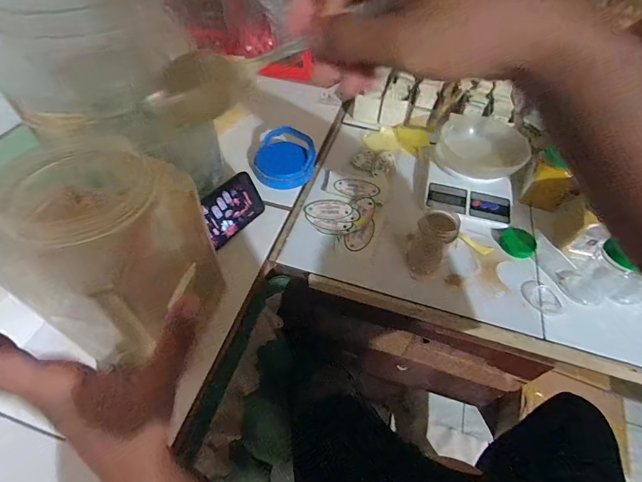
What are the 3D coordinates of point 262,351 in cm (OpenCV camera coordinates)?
(-11.7, 22.1, 68.3)

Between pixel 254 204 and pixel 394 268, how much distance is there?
252mm

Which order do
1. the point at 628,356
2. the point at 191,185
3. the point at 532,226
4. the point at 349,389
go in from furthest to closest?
the point at 349,389, the point at 532,226, the point at 628,356, the point at 191,185

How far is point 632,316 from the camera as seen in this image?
0.486 meters

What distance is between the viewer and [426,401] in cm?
112.1

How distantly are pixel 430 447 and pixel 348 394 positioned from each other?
554 millimetres

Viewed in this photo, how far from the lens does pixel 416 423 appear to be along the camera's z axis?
1071 mm

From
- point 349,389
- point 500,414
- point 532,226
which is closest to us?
point 532,226

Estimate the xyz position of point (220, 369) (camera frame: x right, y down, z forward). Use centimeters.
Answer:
(-13.4, 17.2, 45.6)

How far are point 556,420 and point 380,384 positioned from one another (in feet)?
1.925

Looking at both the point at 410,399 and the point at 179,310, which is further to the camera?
the point at 410,399

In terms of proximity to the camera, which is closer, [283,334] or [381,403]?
[283,334]

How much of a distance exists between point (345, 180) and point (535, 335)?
392mm

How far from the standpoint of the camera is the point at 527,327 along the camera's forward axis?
1.575ft

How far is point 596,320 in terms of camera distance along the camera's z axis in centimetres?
49.1

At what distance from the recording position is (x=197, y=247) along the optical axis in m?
0.389

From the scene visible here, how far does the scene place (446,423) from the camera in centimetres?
108.1

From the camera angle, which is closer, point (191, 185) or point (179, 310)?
point (179, 310)

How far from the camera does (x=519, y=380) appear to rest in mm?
602

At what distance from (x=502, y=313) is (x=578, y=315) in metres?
0.113

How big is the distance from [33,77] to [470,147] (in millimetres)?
686

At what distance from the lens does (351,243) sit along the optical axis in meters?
0.561

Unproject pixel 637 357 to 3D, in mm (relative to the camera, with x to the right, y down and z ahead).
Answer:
(428, 158, 462)
